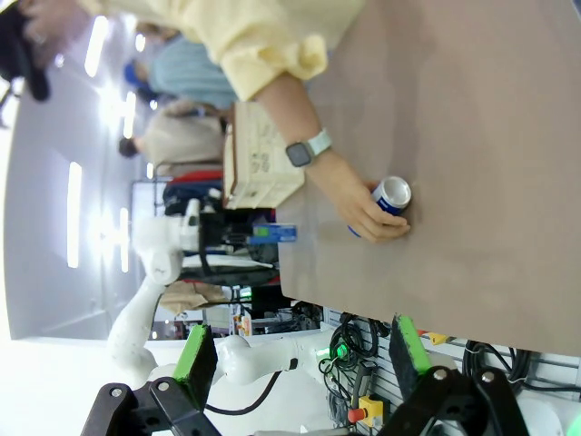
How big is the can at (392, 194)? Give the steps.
Real span ≈ 5.4 cm
Edges: (379, 182), (406, 206)
Span in the image = √((406 − 379)² + (206 − 182)²) = 36 px
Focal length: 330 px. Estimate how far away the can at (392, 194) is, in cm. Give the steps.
Distance = focal length × real span / span in the image = 330 × 5.4 / 36 = 49.5 cm
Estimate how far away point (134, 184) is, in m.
4.629
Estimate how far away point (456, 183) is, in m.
0.382
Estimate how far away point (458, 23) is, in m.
0.335
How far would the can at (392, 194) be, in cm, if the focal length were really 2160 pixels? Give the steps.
Distance = focal length × real span / span in the image = 2160 × 5.4 / 36 = 324.0 cm
